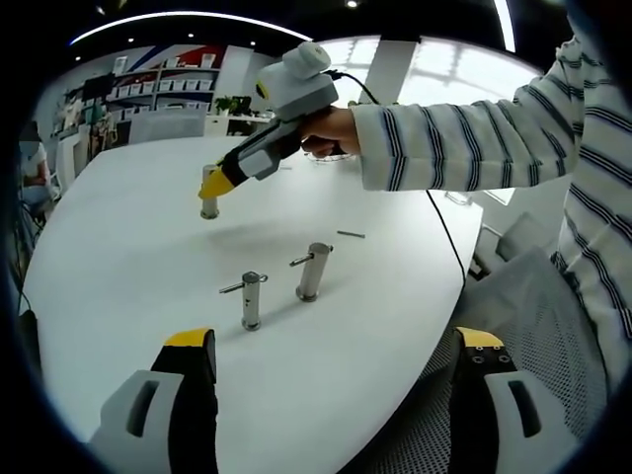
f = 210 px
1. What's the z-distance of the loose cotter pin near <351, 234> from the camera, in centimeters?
36.9 cm
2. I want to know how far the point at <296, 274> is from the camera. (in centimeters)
25.1 cm
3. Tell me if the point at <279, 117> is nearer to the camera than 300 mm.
yep
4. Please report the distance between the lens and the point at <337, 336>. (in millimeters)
193 mm
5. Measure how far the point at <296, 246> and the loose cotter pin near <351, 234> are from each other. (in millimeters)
112 mm
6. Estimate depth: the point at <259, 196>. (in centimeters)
40.3 cm
